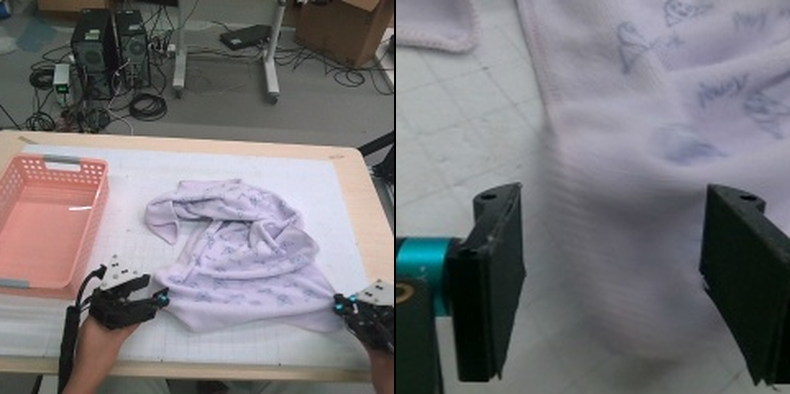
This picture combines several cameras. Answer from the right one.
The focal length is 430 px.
As the crow flies, pixel (430, 222) to the garment near (749, 90) is 13.7 centimeters.
The camera is separated from the garment near (749, 90) by 18.2 centimeters.
The photo places pixel (705, 391) at a depth of 11.9 centimeters.
